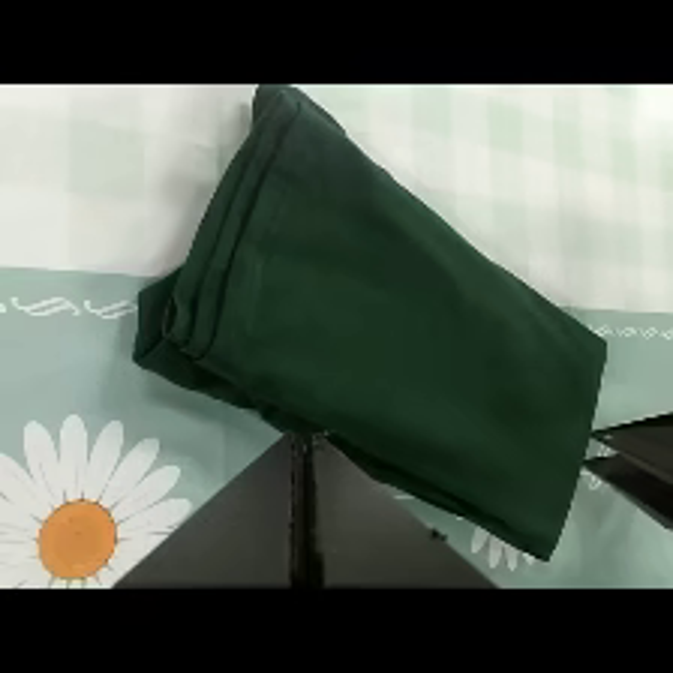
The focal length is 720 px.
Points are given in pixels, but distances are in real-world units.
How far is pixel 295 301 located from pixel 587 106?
367 mm

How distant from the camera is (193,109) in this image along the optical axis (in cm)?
40.2

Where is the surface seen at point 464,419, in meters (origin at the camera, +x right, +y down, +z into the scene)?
(0.097, 0.046, 0.464)

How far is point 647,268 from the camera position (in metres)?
0.643

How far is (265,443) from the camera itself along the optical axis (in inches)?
16.09

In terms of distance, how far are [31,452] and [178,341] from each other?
0.086m

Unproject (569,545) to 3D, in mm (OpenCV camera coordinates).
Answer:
(196, 151, 553)

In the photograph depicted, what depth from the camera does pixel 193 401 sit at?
38.7cm

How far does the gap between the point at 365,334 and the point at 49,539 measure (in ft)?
0.662

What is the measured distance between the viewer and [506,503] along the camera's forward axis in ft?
1.580

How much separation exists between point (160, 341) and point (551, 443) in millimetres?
290

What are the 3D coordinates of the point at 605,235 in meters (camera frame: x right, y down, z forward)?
(0.247, -0.095, 0.611)

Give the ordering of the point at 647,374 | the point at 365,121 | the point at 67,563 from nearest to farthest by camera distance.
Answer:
the point at 67,563, the point at 365,121, the point at 647,374

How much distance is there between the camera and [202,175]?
402mm

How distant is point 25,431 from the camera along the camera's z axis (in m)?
0.337

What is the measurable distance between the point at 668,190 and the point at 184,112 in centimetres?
48.5

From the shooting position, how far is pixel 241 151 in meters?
0.392

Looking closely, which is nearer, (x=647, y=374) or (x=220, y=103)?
(x=220, y=103)

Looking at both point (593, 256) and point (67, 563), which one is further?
point (593, 256)

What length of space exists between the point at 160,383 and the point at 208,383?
0.025 metres

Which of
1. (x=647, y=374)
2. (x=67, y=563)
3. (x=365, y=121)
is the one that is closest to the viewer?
(x=67, y=563)

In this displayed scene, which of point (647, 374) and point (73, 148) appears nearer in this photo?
point (73, 148)

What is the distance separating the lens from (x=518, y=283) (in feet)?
1.653
